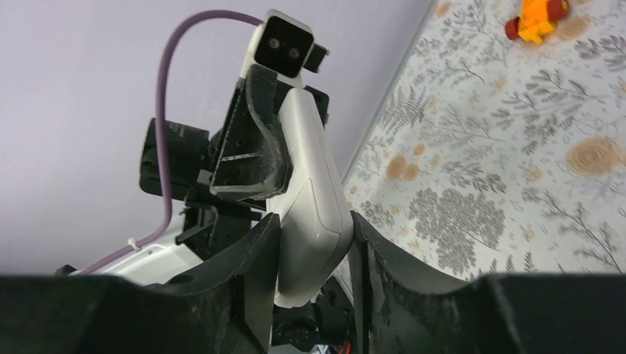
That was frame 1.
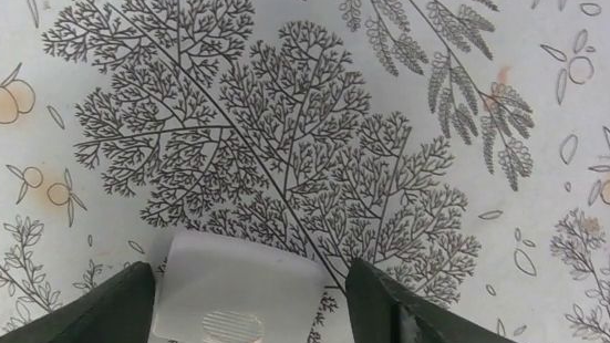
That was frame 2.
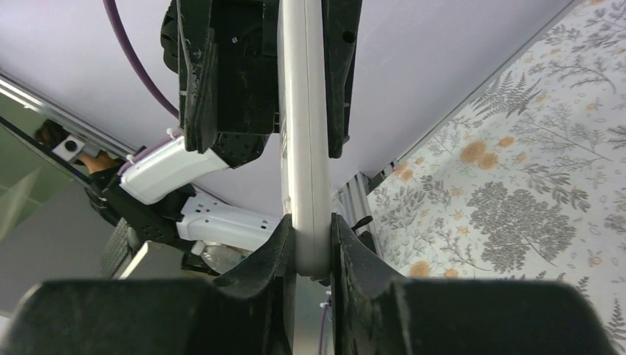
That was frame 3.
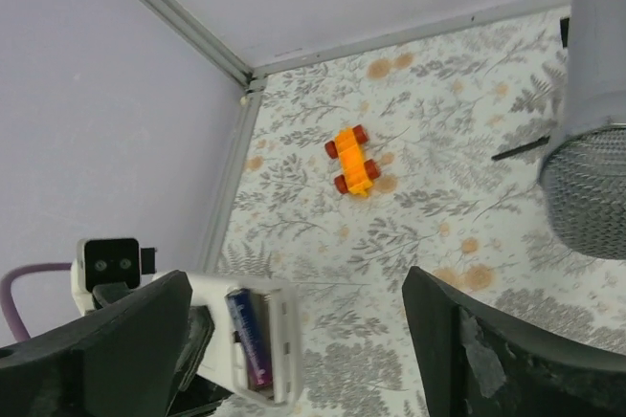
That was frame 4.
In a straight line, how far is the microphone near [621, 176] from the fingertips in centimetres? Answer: 11.3 centimetres
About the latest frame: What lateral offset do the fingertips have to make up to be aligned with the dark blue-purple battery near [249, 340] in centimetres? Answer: Left by 2.1 centimetres
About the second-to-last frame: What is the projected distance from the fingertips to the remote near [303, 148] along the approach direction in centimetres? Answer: 0.9 centimetres
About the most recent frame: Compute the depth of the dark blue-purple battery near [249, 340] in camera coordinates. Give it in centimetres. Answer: 17.9 centimetres
